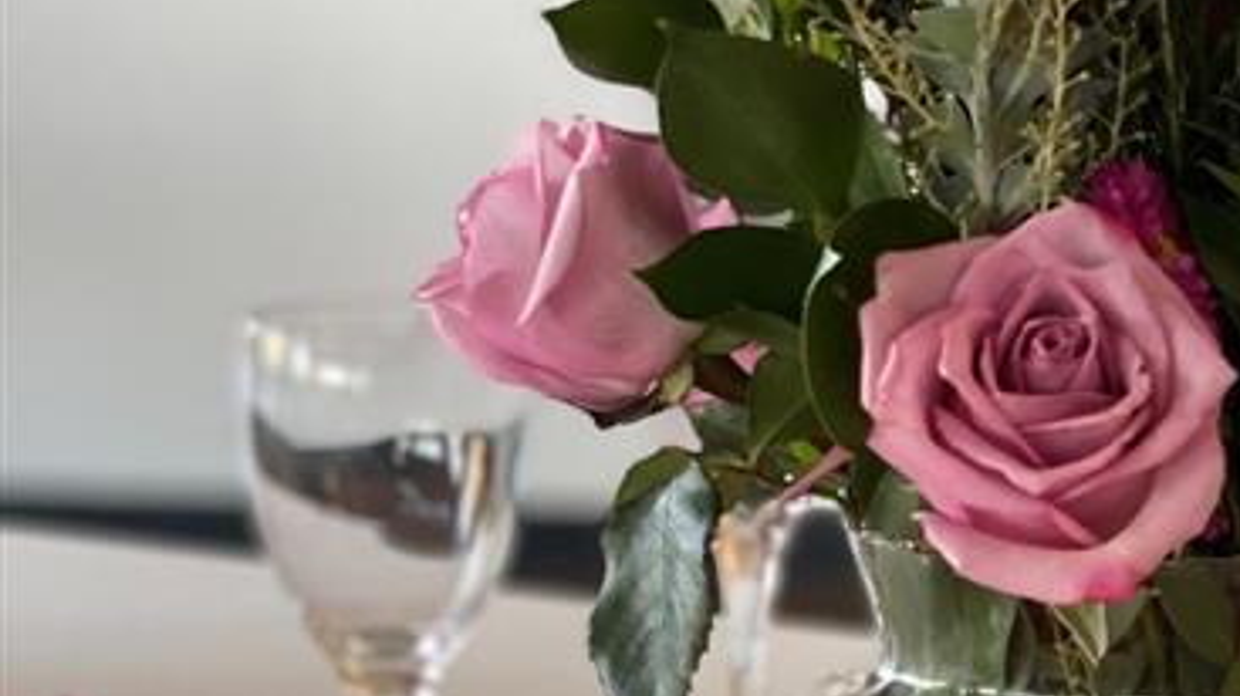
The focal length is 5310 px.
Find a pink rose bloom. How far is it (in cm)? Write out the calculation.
Location: (1045, 403)
Edges: (951, 244), (1147, 576)
Apparent span = √((1147 - 951)² + (576 - 244)²) = 386 px
Real span ≈ 7.4 cm
Distance = focal length · real span / apparent span = 5310 · 7.4 / 386 = 101.8 cm
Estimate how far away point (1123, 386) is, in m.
1.032
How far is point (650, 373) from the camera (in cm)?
111.8
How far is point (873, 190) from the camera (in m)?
1.093
